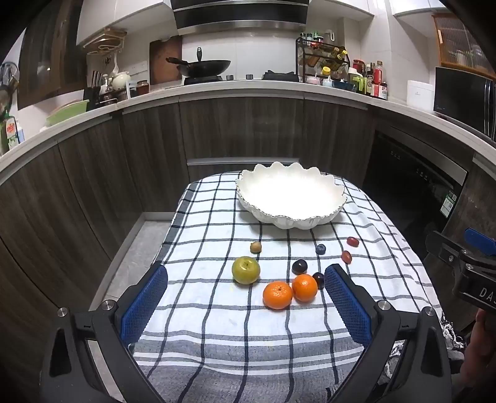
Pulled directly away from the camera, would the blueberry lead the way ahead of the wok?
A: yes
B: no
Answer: B
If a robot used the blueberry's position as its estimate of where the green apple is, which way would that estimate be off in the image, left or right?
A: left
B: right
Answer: B
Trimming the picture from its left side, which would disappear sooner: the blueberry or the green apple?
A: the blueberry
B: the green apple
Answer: B
